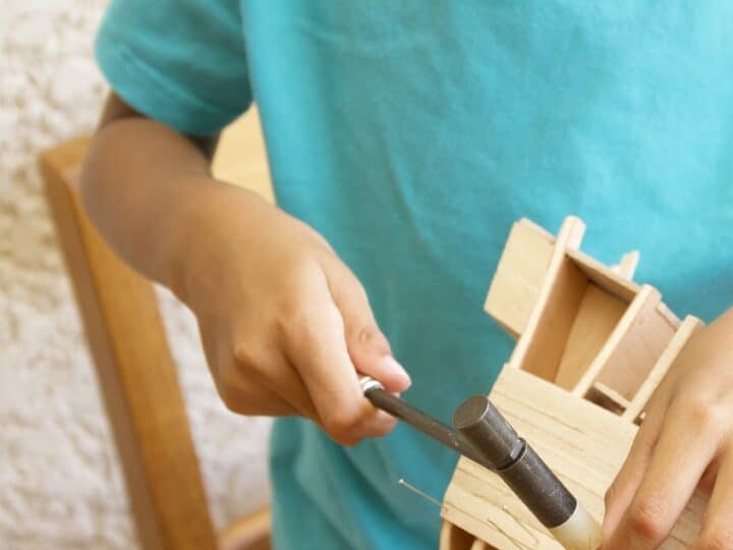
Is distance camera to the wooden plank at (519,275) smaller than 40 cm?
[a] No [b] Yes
a
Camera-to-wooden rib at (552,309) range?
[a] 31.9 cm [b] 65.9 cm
b
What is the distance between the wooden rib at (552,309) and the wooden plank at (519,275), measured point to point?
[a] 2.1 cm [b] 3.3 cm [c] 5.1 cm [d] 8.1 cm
a
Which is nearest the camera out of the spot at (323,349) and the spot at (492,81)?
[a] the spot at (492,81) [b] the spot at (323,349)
b
